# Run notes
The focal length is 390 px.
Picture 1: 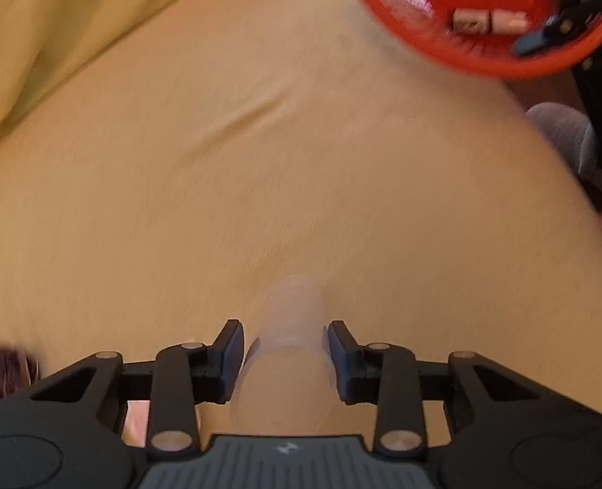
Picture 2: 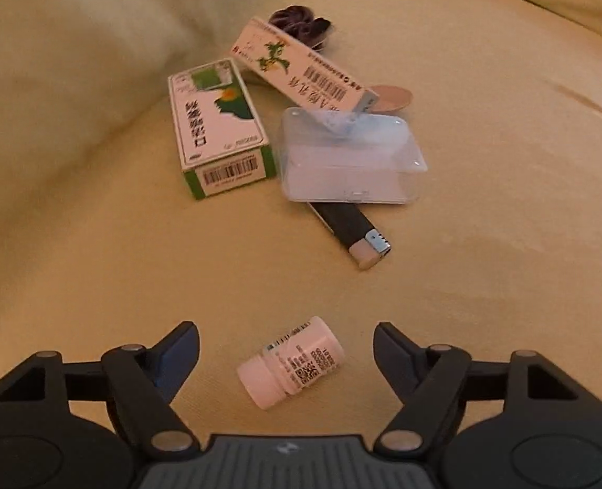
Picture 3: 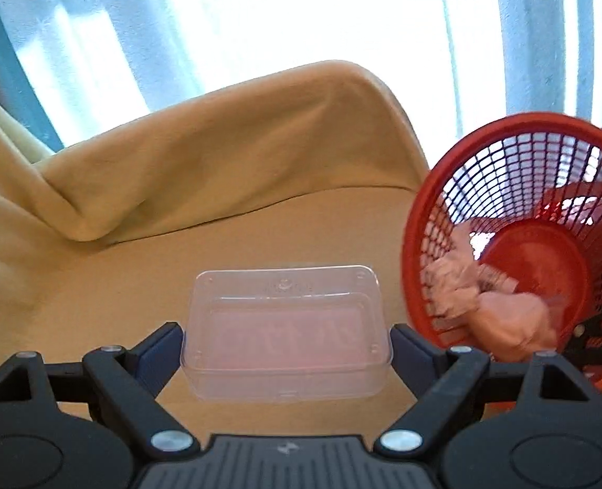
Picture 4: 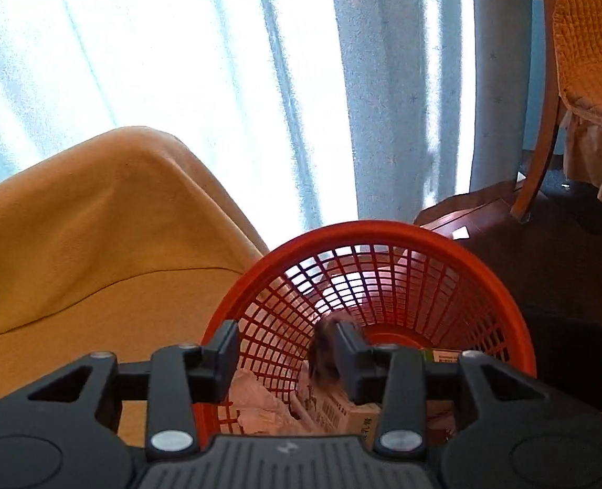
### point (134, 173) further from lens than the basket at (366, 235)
Yes.

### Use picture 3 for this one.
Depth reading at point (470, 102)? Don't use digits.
Sixty-five centimetres.

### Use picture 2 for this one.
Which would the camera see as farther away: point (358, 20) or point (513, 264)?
Point (358, 20).

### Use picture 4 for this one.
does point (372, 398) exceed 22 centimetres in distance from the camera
No.

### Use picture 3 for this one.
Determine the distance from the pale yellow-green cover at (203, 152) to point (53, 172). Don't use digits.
Twenty-six centimetres.

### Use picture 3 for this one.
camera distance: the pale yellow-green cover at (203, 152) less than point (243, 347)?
No.

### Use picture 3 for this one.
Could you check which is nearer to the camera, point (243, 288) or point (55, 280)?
Point (243, 288).

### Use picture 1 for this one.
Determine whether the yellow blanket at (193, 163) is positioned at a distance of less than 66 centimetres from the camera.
Yes.

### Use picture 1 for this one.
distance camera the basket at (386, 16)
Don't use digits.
Twenty-three centimetres.

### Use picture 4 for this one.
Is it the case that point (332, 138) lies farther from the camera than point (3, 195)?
Yes.

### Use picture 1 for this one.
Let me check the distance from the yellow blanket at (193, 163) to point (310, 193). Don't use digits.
Eleven centimetres.

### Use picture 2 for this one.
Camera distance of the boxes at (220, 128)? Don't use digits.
Twenty-four centimetres.

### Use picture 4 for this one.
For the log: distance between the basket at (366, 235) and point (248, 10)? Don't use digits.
Forty-one centimetres.

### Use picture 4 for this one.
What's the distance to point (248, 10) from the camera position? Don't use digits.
Forty-seven centimetres.

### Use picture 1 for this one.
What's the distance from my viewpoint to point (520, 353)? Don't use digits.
Twenty centimetres.

